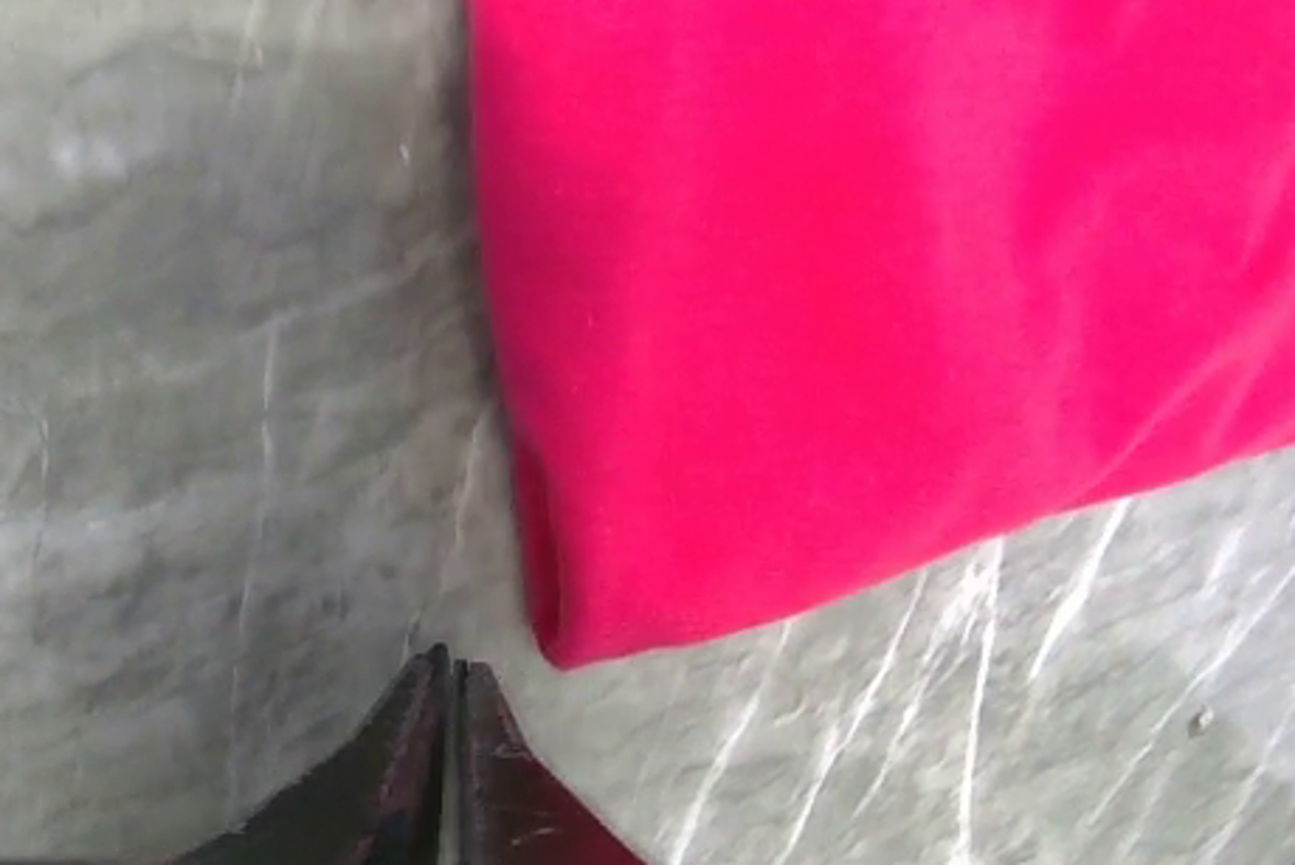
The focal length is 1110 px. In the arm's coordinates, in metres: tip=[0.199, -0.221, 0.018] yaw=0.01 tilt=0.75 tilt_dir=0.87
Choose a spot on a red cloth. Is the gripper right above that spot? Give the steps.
Red cloth: pixel (938, 207)
Spot straight below the gripper: (422, 659)
Offset right in the image ≈ 0.076 m
Offset up in the image ≈ 0.061 m
Image right, in the arm's axes = (cos(yaw), sin(yaw)) = (cos(0.01), sin(0.01)) = (1.000, 0.010)
Image up, in the arm's axes = (-sin(yaw), cos(yaw)) = (-0.010, 1.000)
Move = offset right × image right + offset up × image up = 0.076 × (1.000, 0.010) + 0.061 × (-0.010, 1.000) = (0.075, 0.062) m
New position = tip + move = (0.199, -0.221) + (0.075, 0.062) = (0.274, -0.159) m
Distance to move = √(0.075² + 0.062²) = 0.097 m
Lined up (within 0.02 m)? 0.097 ≥ 0.02, so no
